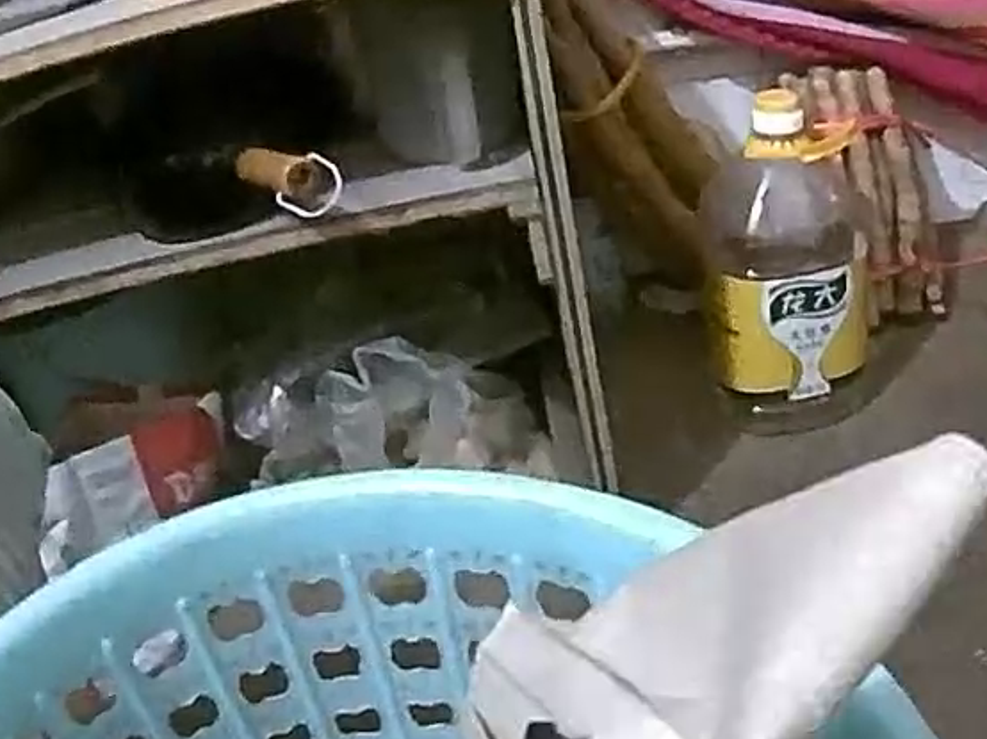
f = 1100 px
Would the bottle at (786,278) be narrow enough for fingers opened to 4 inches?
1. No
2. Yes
1

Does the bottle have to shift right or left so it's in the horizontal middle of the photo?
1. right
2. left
2

